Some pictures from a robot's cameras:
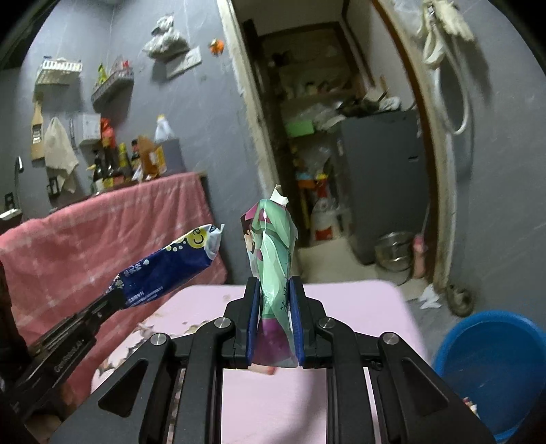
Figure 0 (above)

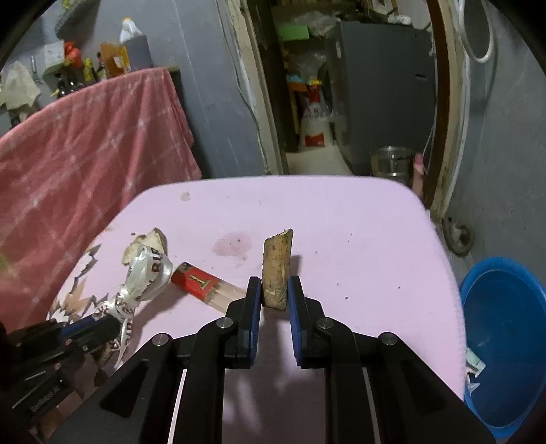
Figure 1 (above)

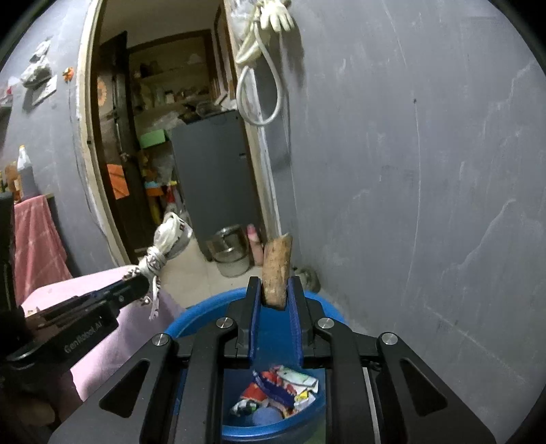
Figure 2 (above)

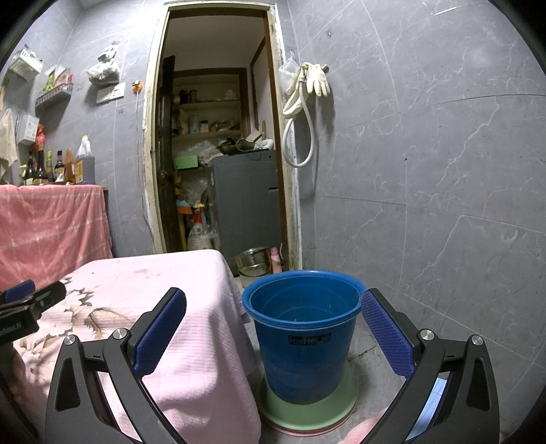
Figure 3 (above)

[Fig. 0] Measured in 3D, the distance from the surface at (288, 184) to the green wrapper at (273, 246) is 1444 mm.
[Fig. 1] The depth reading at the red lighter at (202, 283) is 155 mm.
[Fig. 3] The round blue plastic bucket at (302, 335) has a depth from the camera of 319 mm.
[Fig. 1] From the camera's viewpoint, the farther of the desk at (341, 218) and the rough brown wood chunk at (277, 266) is the desk.
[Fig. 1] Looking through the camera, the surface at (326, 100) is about 1308 mm away.
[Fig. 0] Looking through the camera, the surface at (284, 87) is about 1685 mm away.
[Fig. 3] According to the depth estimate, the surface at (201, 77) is 1846 mm from the camera.
